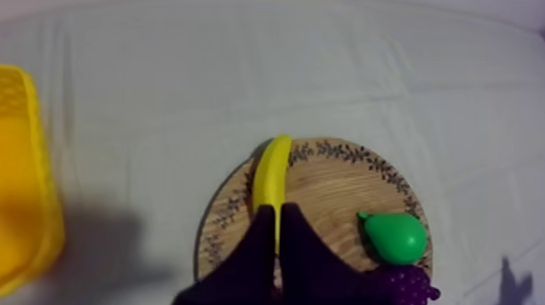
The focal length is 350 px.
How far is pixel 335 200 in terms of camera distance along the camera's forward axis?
445mm

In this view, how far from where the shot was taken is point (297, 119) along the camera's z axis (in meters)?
0.470

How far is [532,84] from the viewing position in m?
0.724

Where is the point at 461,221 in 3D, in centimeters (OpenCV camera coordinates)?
(31.2, 11.4, 49.8)

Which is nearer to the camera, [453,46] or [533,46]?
[453,46]

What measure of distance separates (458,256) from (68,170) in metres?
0.571

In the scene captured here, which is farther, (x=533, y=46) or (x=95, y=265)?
(x=533, y=46)

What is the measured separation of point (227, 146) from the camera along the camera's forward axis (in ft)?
1.410

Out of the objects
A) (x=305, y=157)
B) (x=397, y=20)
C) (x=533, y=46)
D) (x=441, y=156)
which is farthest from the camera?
(x=533, y=46)

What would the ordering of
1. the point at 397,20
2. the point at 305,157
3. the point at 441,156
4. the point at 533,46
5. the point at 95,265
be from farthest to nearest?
the point at 533,46 > the point at 397,20 > the point at 441,156 > the point at 305,157 > the point at 95,265

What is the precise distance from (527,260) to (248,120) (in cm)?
59.9

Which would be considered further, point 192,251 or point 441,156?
point 441,156

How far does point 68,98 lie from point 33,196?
5.28 inches

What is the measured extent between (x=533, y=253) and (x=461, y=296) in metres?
0.243

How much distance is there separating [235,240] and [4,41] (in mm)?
439

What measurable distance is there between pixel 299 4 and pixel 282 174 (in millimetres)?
317

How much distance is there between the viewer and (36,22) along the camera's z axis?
0.395 metres

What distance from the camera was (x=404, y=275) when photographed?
0.391m

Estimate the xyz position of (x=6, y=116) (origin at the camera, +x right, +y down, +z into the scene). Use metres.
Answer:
(-0.321, -0.044, 0.322)

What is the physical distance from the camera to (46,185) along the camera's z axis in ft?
0.816

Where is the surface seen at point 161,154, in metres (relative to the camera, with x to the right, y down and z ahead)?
(-0.135, 0.002, 0.403)

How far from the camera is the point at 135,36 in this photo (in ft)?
1.436

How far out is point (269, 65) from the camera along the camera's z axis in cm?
48.6
